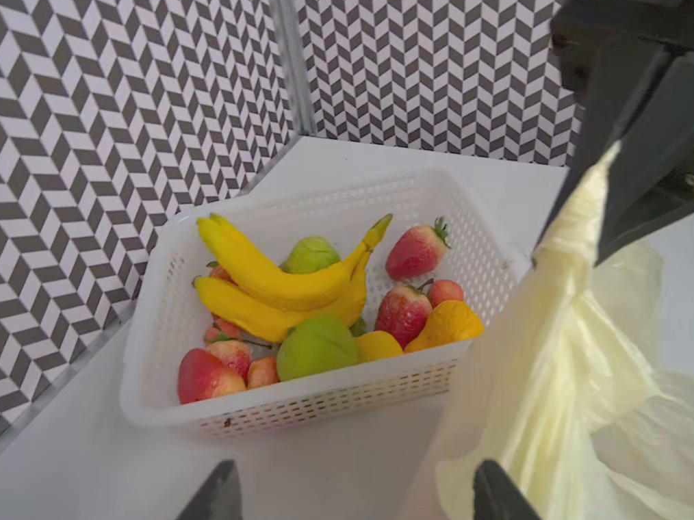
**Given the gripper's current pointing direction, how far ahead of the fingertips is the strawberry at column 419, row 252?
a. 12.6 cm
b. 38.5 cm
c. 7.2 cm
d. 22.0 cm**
b

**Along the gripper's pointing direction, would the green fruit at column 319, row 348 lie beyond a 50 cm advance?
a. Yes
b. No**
b

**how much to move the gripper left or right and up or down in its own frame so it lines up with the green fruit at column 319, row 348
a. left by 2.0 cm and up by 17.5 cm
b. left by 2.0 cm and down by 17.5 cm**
b

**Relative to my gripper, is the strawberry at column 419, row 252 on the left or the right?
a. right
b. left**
a

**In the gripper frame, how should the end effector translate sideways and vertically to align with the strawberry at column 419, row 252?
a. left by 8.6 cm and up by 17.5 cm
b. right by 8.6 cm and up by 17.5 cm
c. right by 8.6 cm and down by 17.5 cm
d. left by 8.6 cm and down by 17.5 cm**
c

